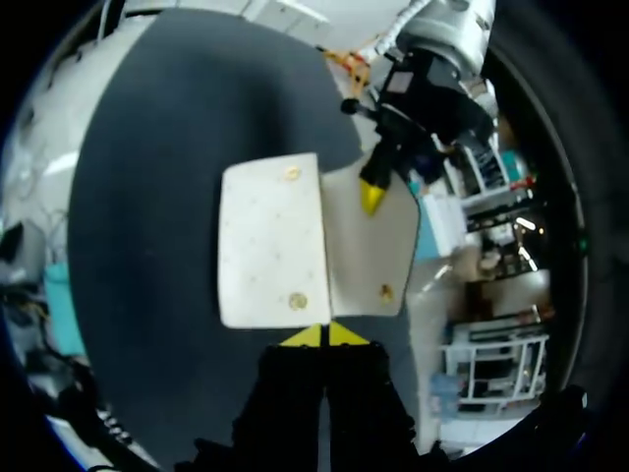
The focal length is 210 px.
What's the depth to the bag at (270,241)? 22.2 centimetres
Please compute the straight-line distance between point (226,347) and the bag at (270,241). 15.8 centimetres
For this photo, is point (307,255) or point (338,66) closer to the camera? point (307,255)
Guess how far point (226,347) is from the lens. 23.2 centimetres
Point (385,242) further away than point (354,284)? no
